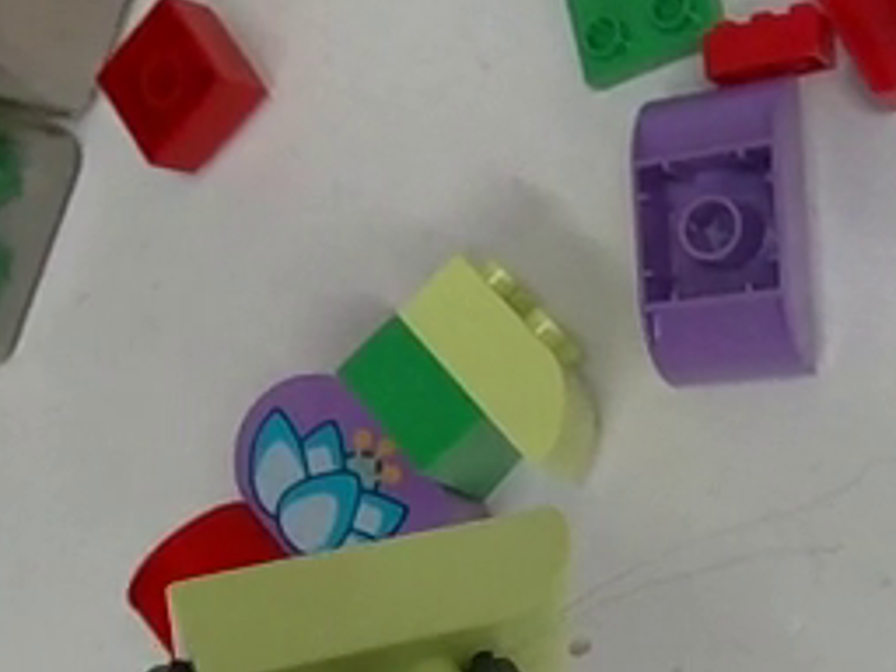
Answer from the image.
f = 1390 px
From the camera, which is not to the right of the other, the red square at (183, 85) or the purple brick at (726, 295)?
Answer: The red square
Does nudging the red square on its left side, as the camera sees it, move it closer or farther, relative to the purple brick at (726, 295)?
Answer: Closer
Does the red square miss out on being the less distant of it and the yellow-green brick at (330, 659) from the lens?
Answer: Yes
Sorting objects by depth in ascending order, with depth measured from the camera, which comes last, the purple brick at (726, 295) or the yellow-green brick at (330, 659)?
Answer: The purple brick
